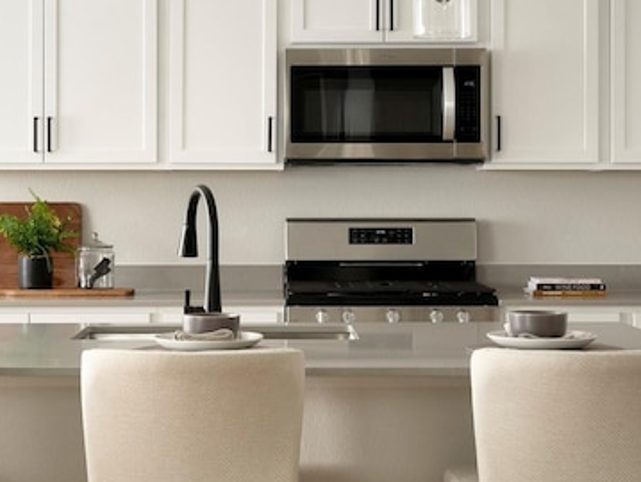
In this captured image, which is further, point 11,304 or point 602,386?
point 11,304

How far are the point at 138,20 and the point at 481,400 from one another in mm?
2493

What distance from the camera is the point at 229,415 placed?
2258 millimetres

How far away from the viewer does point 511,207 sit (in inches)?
186

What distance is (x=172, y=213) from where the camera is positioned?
15.4ft

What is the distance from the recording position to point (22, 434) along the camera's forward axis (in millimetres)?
2655

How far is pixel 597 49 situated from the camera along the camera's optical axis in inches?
171

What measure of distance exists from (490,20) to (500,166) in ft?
1.75

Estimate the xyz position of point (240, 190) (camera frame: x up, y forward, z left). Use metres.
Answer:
(0.20, 4.69, 0.31)

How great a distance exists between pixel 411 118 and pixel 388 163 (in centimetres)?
22

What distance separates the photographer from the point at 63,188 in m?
4.69

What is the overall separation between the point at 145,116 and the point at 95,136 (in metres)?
0.20

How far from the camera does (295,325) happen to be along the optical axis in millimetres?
3200

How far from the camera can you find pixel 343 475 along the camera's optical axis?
2679 millimetres

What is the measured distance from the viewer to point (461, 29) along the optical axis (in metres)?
2.53

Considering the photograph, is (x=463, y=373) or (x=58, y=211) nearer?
(x=463, y=373)

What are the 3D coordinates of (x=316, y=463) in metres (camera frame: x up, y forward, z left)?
(-0.49, 2.68, 0.01)

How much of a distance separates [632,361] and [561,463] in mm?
236

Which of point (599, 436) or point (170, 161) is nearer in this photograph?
point (599, 436)

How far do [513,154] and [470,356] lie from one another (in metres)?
2.01

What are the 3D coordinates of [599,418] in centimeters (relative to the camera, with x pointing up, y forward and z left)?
(-33, 228, -52)
